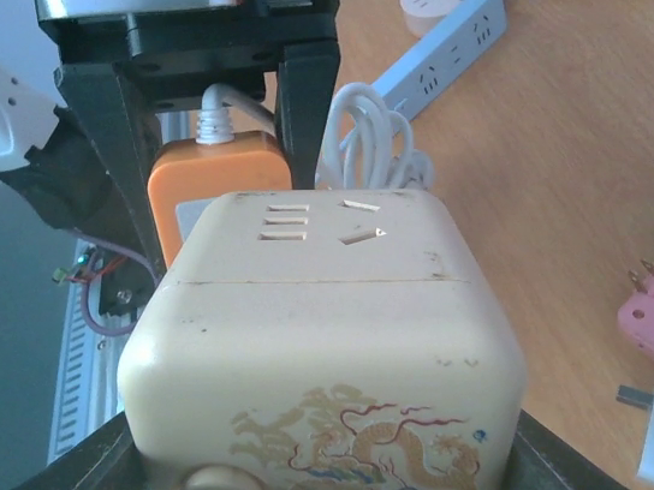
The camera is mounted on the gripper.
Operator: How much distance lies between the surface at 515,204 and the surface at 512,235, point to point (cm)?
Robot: 3 cm
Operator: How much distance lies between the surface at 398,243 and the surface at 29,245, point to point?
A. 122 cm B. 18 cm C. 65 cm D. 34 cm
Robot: C. 65 cm
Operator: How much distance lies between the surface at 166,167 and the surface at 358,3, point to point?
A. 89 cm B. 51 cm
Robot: B. 51 cm
